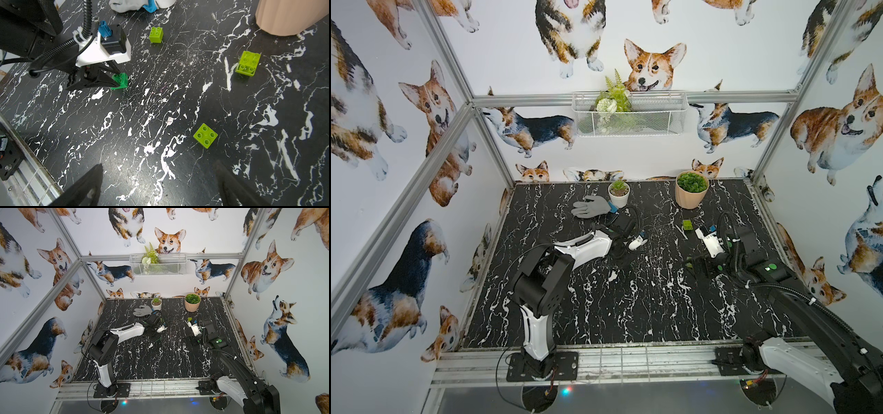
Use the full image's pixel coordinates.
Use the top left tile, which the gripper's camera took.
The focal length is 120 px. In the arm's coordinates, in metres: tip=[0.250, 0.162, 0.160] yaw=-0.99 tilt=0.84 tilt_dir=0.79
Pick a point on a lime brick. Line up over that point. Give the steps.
Lime brick: at (205, 135)
Going straight down, the gripper lands at: (177, 158)
Offset right in the image ≈ 0.056 m
Offset up in the image ≈ 0.038 m
Image right, in the arm's axes = (cos(yaw), sin(yaw)) = (cos(-0.99), sin(-0.99)) = (0.549, -0.836)
Image up, in the arm's axes = (-sin(yaw), cos(yaw)) = (0.836, 0.549)
Move = offset right * image right + offset up * image up = 0.056 * (0.549, -0.836) + 0.038 * (0.836, 0.549) = (0.063, -0.026) m
Goal = tip + move = (0.250, 0.162) + (0.063, -0.026) = (0.313, 0.136) m
Length of the move = sqrt(0.063^2 + (-0.026)^2) = 0.068 m
Lined up before the move (within 0.02 m)? 0.068 >= 0.02, so no
